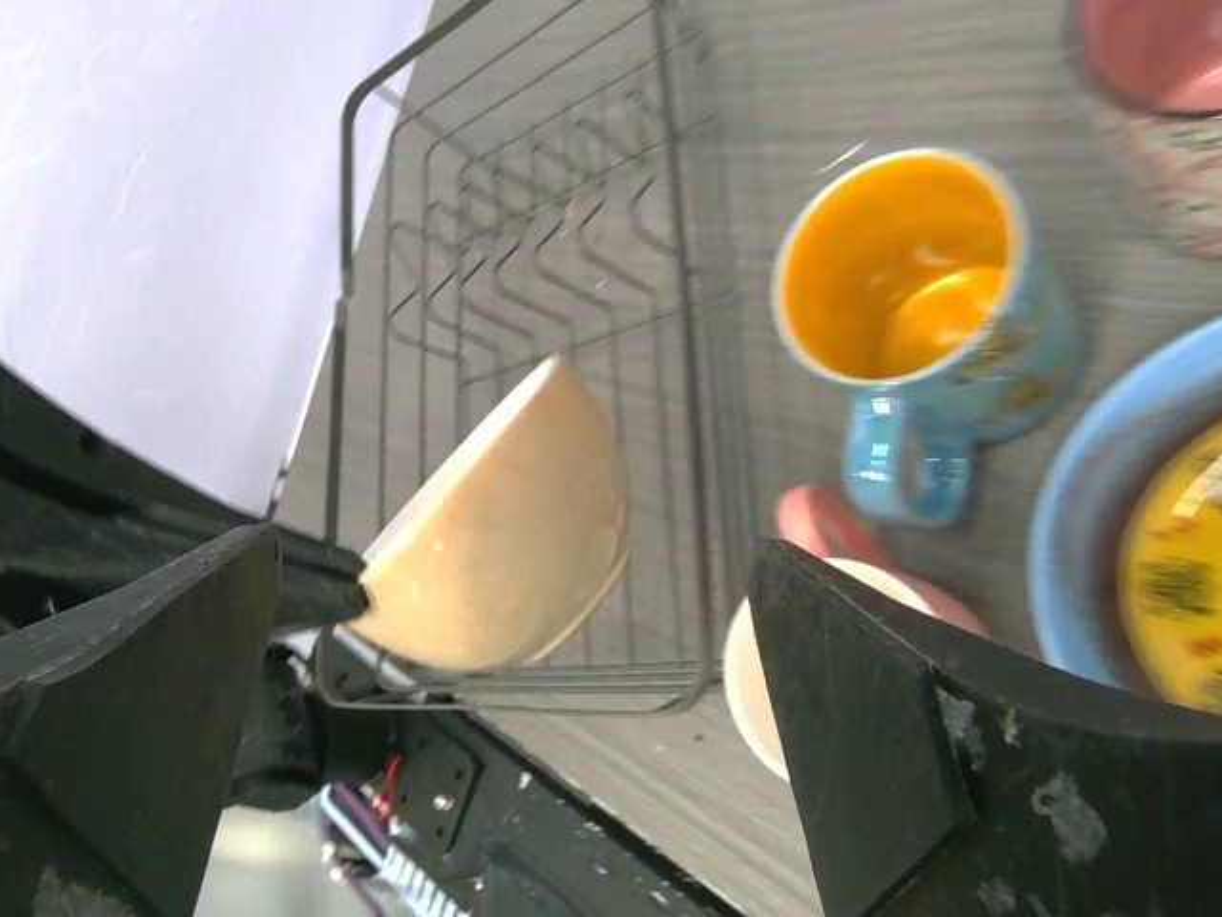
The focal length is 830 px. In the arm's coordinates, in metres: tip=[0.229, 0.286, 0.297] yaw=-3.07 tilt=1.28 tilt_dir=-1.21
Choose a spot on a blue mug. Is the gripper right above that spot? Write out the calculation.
Blue mug: pixel (921, 297)
Spot straight below the gripper: (984, 640)
Error right in the picture ≈ -0.001 m
Error up in the picture ≈ 0.153 m
Picture right, in the arm's axes = (cos(yaw), sin(yaw)) = (cos(-3.07), sin(-3.07)) = (-0.997, -0.072)
Picture up, in the arm's axes = (-sin(yaw), cos(yaw)) = (0.072, -0.997)
Move = error right × picture right + error up × picture up = -0.001 × (-0.997, -0.072) + 0.153 × (0.072, -0.997) = (0.012, -0.152) m
Target = tip + move = (0.229, 0.286) + (0.012, -0.152) = (0.241, 0.134) m
Length of the move = √(0.012² + (-0.152)²) = 0.152 m
Lined up (within 0.02 m)? 0.152 ≥ 0.02, so no
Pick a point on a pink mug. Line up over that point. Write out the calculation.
Pink mug: pixel (1201, 71)
Spot straight below the gripper: (984, 640)
Error right in the picture ≈ 0.112 m
Error up in the picture ≈ 0.205 m
Picture right, in the arm's axes = (cos(yaw), sin(yaw)) = (cos(-3.07), sin(-3.07)) = (-0.997, -0.072)
Picture up, in the arm's axes = (-sin(yaw), cos(yaw)) = (0.072, -0.997)
Move = error right × picture right + error up × picture up = 0.112 × (-0.997, -0.072) + 0.205 × (0.072, -0.997) = (-0.097, -0.212) m
Target = tip + move = (0.229, 0.286) + (-0.097, -0.212) = (0.132, 0.074) m
Length of the move = √((-0.097)² + (-0.212)²) = 0.233 m
Lined up before moving (within 0.02 m)? 0.233 ≥ 0.02, so no
